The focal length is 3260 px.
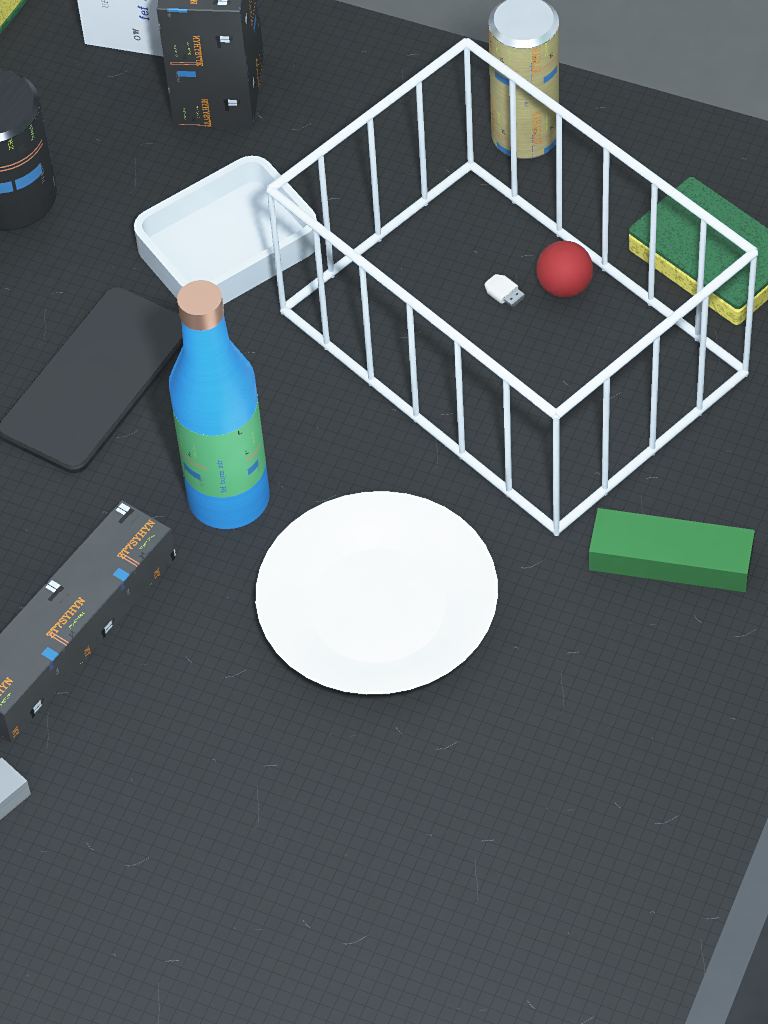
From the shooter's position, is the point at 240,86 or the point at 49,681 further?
the point at 240,86

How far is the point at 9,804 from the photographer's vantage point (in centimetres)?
222.8

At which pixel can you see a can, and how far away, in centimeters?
(535, 62), 245.3 centimeters

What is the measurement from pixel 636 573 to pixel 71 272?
0.511 m

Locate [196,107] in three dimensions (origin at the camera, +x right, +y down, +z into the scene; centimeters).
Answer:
(-14.7, -31.8, 256.3)

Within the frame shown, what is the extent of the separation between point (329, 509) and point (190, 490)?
0.330 feet

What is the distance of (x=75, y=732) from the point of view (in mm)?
2268

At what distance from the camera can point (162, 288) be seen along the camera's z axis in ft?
8.169

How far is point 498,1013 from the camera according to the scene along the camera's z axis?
2.132 meters

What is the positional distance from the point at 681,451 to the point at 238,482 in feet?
1.075

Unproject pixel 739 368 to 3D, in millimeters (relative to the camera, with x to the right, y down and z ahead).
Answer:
(263, -106, 2414)

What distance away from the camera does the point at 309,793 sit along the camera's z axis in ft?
7.323

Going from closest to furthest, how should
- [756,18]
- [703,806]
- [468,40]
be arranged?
[703,806], [468,40], [756,18]

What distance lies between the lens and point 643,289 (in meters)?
2.459

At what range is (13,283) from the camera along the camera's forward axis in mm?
2499

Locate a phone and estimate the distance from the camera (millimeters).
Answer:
(94, 380), 2432 millimeters

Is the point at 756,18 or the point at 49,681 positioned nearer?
the point at 49,681

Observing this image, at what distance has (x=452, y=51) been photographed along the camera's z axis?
241.8 cm

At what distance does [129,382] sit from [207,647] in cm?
23.9
